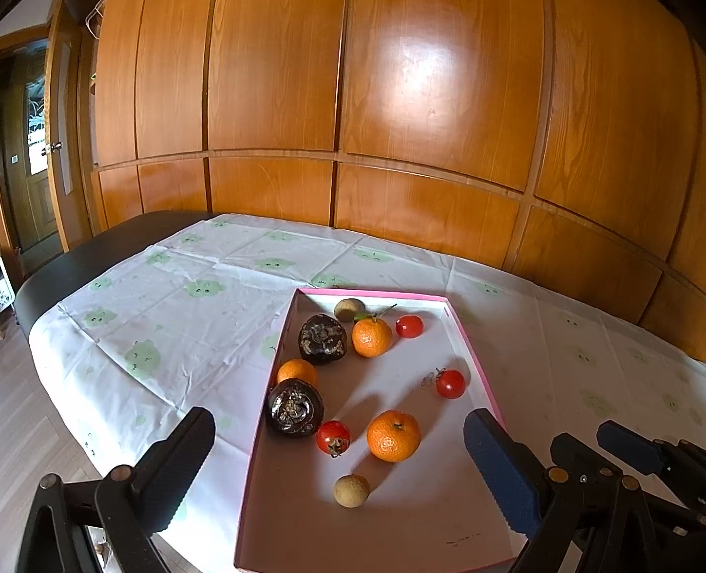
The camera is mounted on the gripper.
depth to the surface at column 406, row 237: 618mm.
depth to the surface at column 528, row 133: 430mm.
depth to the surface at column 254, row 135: 627mm.
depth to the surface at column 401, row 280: 459mm.
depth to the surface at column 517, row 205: 503mm.
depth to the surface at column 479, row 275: 513mm.
